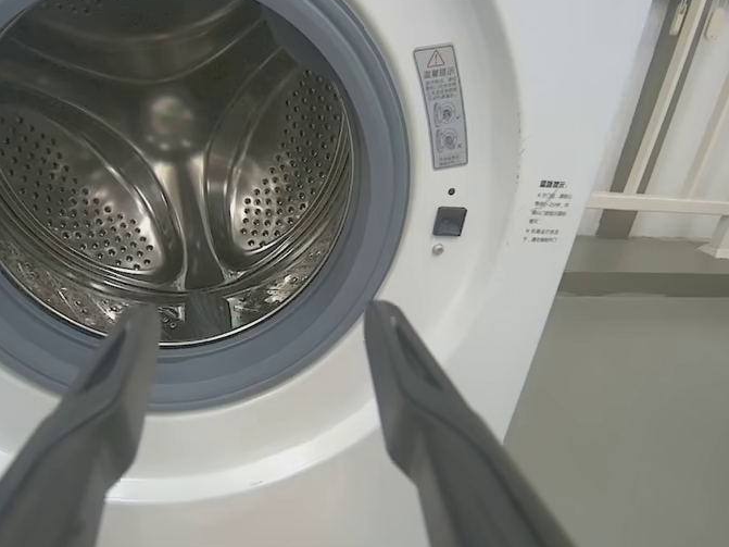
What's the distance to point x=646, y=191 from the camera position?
1.54 metres.

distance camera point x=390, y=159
0.35 metres.

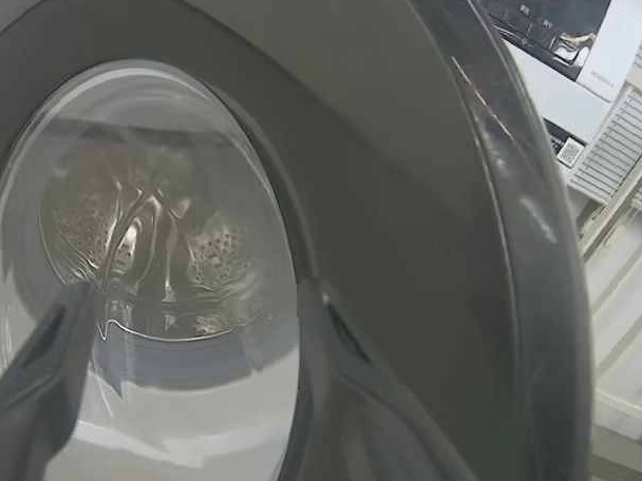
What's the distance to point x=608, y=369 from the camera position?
1.80 metres.

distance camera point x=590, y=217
1.64 metres.

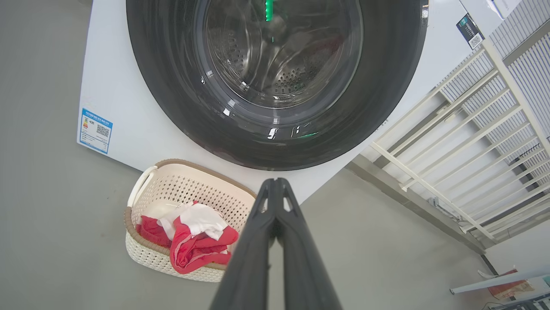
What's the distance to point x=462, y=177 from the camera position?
1.63 metres.

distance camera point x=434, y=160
1.57 metres.

